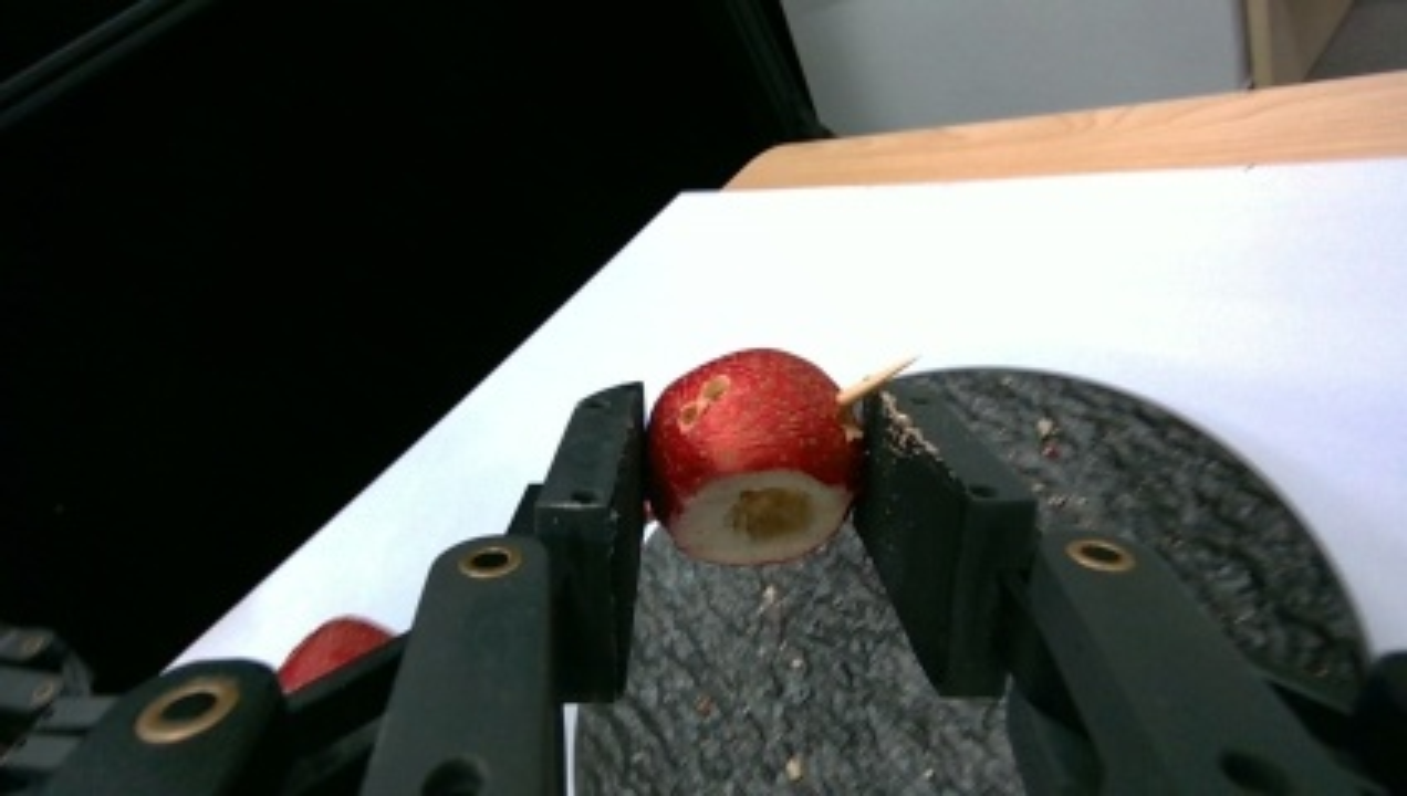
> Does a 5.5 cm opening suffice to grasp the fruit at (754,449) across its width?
Yes.
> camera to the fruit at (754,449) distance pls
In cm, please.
Estimated at 8.7 cm.
